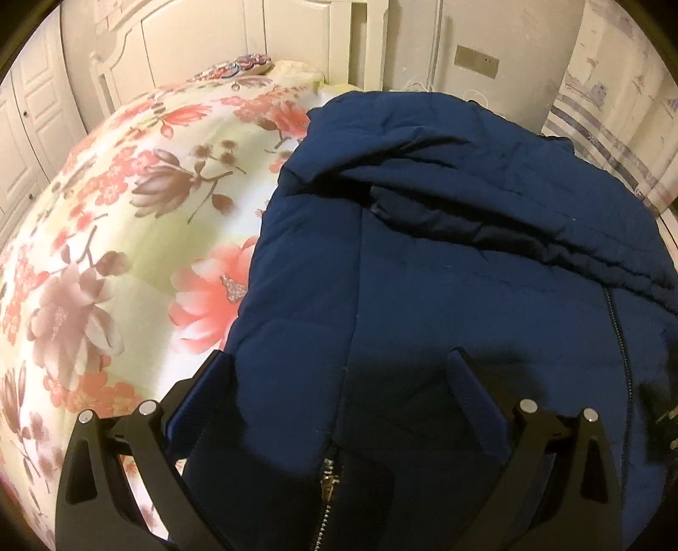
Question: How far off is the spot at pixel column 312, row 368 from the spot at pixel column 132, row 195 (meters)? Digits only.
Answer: 0.164

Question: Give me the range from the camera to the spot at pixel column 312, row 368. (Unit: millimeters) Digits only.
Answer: 100

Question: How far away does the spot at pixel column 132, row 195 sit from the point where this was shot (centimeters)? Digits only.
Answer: 13.2

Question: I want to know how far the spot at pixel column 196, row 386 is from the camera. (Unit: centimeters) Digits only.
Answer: 7.7

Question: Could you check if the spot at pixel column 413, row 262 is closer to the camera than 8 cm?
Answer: no

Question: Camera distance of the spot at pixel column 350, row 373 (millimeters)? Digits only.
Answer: 100

